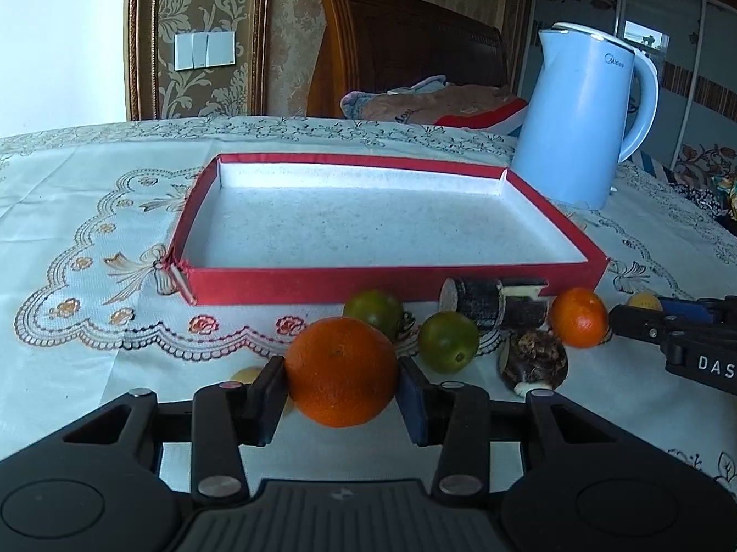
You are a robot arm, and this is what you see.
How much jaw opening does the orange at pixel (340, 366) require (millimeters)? 38mm wide.
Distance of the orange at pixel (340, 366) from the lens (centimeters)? Somewhere near 13cm.
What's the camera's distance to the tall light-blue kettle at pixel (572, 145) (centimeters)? Approximately 45cm.
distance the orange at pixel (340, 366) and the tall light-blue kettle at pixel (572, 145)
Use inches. It comes to 18in.
